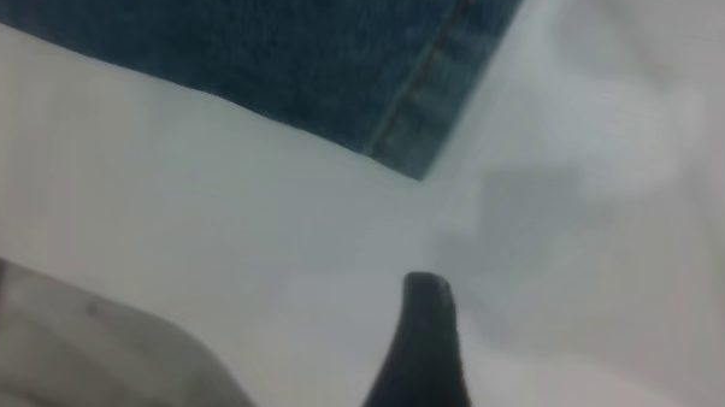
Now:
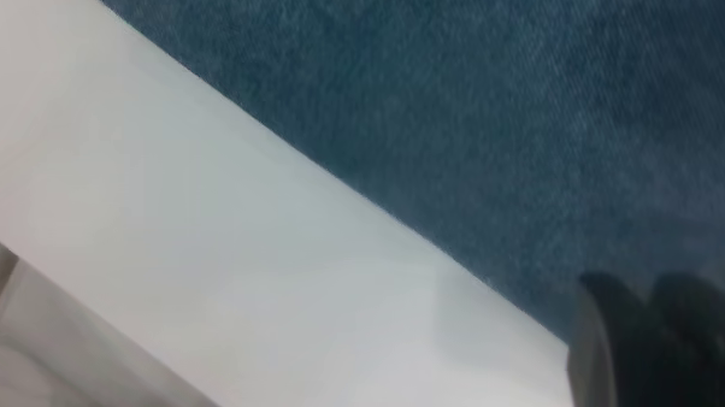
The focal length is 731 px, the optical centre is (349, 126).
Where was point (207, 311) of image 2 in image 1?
[97, 219]
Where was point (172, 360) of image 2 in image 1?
[82, 274]
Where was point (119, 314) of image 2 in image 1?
[25, 249]
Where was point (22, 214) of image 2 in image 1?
out of view
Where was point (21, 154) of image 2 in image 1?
out of view
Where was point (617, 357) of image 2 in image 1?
on the gripper
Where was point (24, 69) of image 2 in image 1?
out of view
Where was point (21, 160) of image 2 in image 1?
out of view
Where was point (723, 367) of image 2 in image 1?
on the gripper
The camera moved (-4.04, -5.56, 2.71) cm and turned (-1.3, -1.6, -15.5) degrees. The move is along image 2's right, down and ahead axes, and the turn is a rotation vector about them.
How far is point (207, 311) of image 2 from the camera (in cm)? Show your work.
In image 1: (97, 219)
Lens distortion: small
With the camera's turn undone = (97, 219) rotated by (1.3, 1.6, 15.5) degrees = (107, 134)
Disparity in y = 134 - 311 = -177 px
Pixels from centre = 134 - 126 = 8 px
Depth = (focal length × move down - pixels from centre × move ahead) / disparity = (731 × (-5.56) - 8 × 2.71) / (-177) = (-4064.36 - 21.68) / (-177) = -4086.04 / (-177) = 23.1 cm
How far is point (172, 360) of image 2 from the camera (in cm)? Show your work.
In image 1: (82, 274)
Lens distortion: small
With the camera's turn undone = (82, 274) rotated by (1.3, 1.6, 15.5) degrees = (78, 183)
Disparity in y = 183 - 360 = -177 px
Pixels from centre = 183 - 126 = 57 px
Depth = (focal length × move down - pixels from centre × move ahead) / disparity = (731 × (-5.56) - 57 × 2.71) / (-177) = (-4064.36 - 154.47) / (-177) = -4218.83 / (-177) = 23.8 cm
